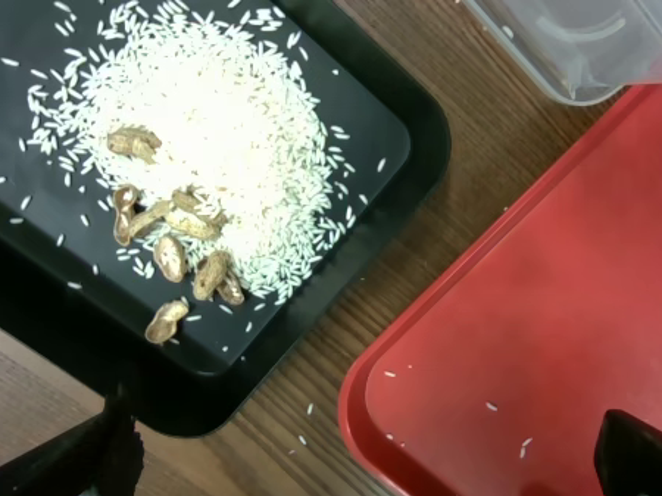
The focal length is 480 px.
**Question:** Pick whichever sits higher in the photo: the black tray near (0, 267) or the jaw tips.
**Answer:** The black tray near (0, 267)

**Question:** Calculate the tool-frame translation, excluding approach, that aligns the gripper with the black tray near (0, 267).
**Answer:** 0.170 metres left and 0.025 metres down

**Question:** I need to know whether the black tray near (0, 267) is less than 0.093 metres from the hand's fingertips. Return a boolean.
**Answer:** False

